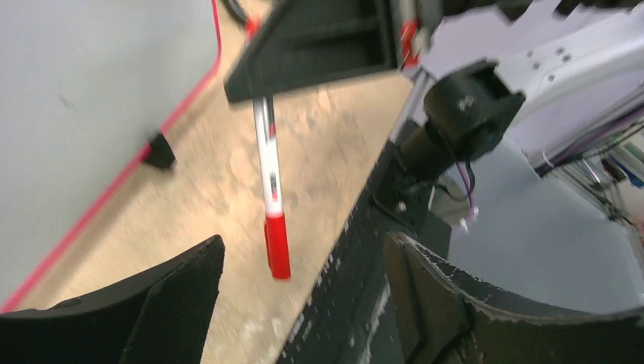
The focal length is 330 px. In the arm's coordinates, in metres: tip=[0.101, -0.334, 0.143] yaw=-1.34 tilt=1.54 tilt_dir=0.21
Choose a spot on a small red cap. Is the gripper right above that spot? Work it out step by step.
Small red cap: pixel (276, 221)
Spot straight below the gripper: (237, 320)
Gap right in the image ≈ -0.009 m (measured in the arm's xy plane; from this camera angle, the point appears right of the landing spot)
Gap up in the image ≈ 0.025 m
Image right, in the arm's axes = (cos(yaw), sin(yaw)) = (cos(-1.34), sin(-1.34)) = (0.229, -0.973)
Image up, in the arm's axes = (-sin(yaw), cos(yaw)) = (0.973, 0.229)
Move = gap right * image right + gap up * image up = -0.009 * (0.229, -0.973) + 0.025 * (0.973, 0.229) = (0.022, 0.014) m
Goal = tip + move = (0.101, -0.334) + (0.022, 0.014) = (0.123, -0.320) m
Distance to move = sqrt(0.022^2 + 0.014^2) = 0.026 m
Lined up (within 0.02 m)? 0.026 >= 0.02, so no
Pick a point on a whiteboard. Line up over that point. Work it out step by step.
Whiteboard: pixel (105, 61)
Spot straight below the gripper: (237, 320)
Gap right in the image ≈ -0.125 m
Gap up in the image ≈ 0.106 m
Image right, in the arm's axes = (cos(yaw), sin(yaw)) = (cos(-1.34), sin(-1.34)) = (0.229, -0.973)
Image up, in the arm's axes = (-sin(yaw), cos(yaw)) = (0.973, 0.229)
Move = gap right * image right + gap up * image up = -0.125 * (0.229, -0.973) + 0.106 * (0.973, 0.229) = (0.075, 0.146) m
Goal = tip + move = (0.101, -0.334) + (0.075, 0.146) = (0.176, -0.188) m
Distance to move = sqrt(0.075^2 + 0.146^2) = 0.164 m
Lined up before moving (within 0.02 m)? 0.164 >= 0.02, so no
